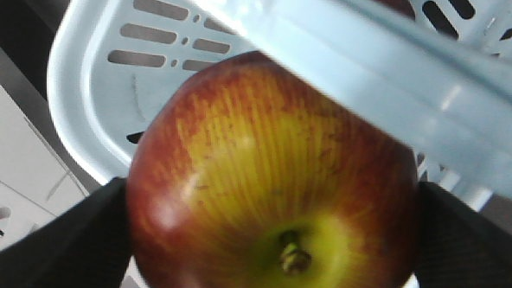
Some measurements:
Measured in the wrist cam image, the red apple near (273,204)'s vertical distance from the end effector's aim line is 2.0 centimetres up.
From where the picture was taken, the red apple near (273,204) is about 9.1 centimetres away.
